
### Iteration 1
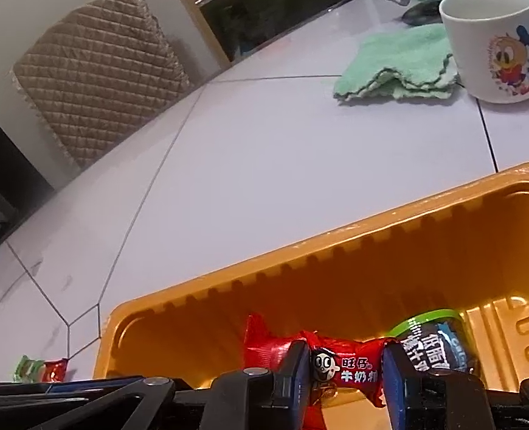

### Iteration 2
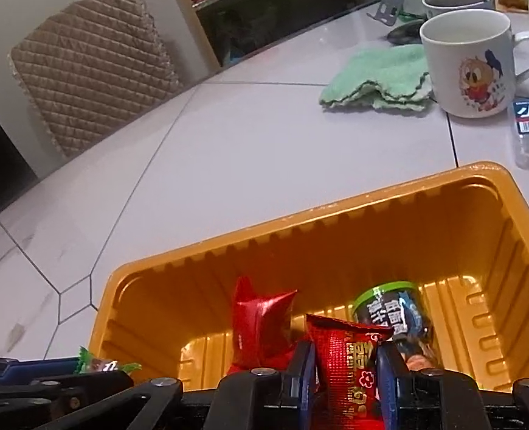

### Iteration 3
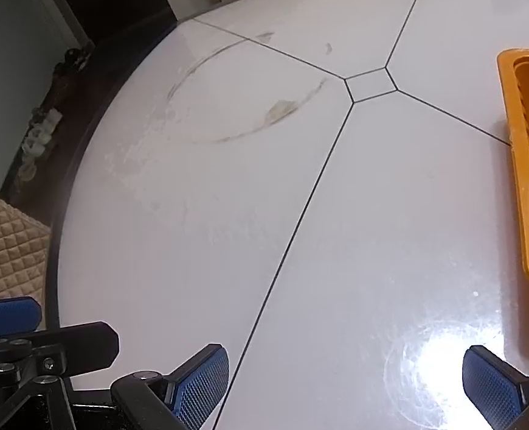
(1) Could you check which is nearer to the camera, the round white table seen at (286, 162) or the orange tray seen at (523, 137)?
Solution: The orange tray.
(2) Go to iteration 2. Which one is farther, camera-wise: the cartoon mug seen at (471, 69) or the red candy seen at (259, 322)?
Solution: The cartoon mug.
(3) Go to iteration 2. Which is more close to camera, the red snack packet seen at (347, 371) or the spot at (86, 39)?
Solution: The red snack packet seen at (347, 371).
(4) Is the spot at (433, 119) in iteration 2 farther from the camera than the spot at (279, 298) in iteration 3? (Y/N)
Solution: Y.
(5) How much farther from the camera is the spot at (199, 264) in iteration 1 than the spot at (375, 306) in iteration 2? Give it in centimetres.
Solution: 11.7cm.
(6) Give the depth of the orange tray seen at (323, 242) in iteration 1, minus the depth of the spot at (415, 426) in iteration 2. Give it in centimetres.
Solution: 13.9cm.
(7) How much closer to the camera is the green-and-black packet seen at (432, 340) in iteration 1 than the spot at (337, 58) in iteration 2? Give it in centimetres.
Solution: 38.3cm.
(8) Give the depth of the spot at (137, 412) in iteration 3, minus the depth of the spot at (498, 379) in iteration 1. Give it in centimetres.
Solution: -11.3cm.
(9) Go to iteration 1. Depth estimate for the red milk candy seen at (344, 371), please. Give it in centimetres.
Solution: About 12.8cm.
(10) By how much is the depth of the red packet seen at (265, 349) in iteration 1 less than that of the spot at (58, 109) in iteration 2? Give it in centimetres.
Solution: 99.4cm.
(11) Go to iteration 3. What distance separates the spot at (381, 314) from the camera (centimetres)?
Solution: About 28.4cm.
